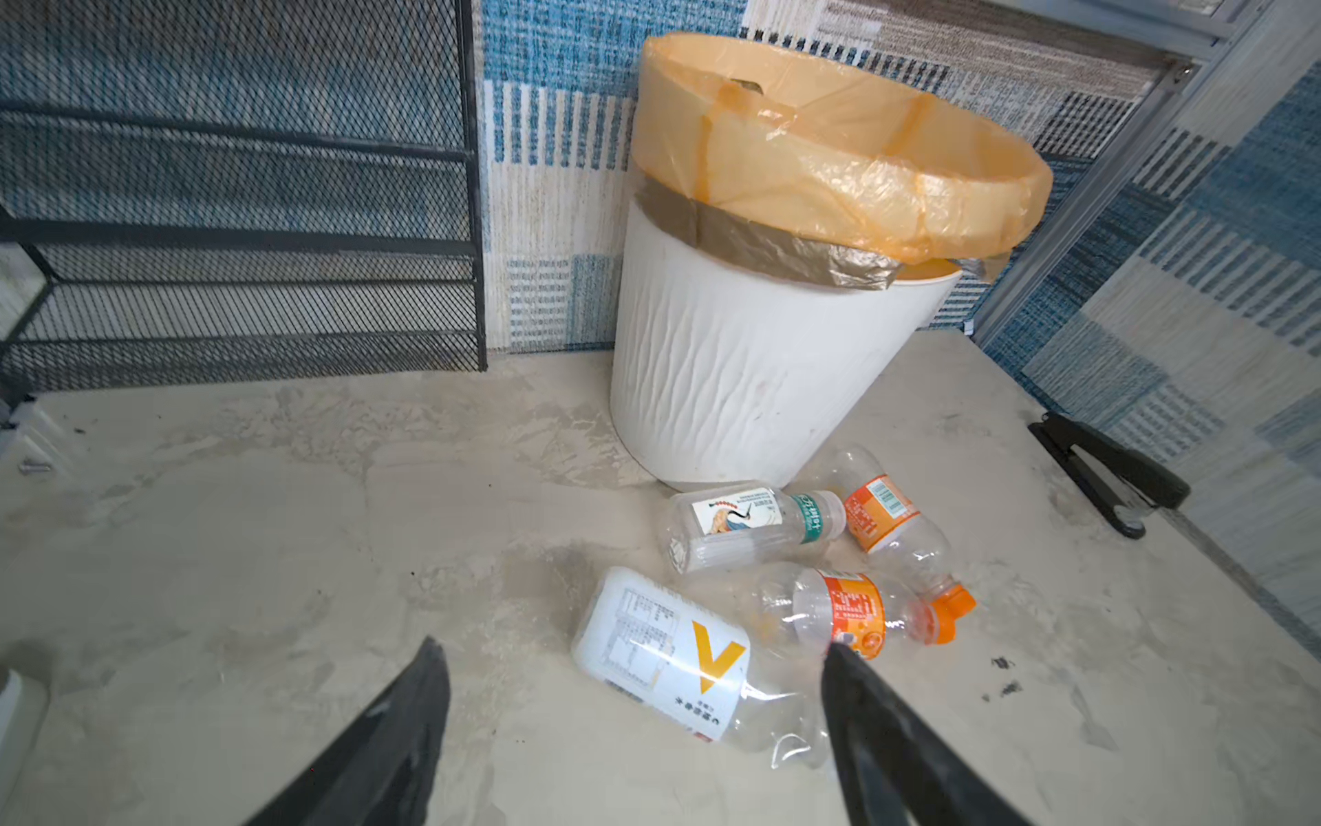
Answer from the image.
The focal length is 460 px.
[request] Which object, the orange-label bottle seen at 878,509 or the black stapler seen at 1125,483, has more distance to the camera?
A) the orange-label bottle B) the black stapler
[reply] B
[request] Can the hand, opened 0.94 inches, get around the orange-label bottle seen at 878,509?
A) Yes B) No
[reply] B
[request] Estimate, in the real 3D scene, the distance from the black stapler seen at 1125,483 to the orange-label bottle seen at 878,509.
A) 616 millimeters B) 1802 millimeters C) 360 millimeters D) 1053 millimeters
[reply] C
